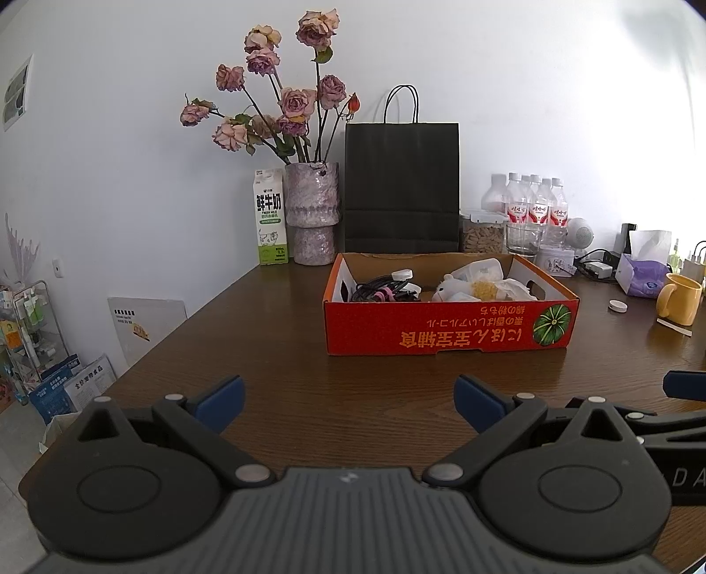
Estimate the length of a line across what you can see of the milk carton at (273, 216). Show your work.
Real size ≈ 7.1 cm
Opposite edges: (255, 218), (284, 215)
Size in pixels = √((284 - 255)² + (218 - 215)²) = 29 px
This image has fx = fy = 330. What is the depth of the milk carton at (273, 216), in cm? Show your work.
Depth = focal length · real size / size in pixels = 330 · 7.1 / 29 = 80.8 cm
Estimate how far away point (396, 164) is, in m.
0.673
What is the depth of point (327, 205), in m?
0.724
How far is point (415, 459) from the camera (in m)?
0.241
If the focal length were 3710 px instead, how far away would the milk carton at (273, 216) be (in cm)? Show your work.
Depth = focal length · real size / size in pixels = 3710 · 7.1 / 29 = 908.3 cm
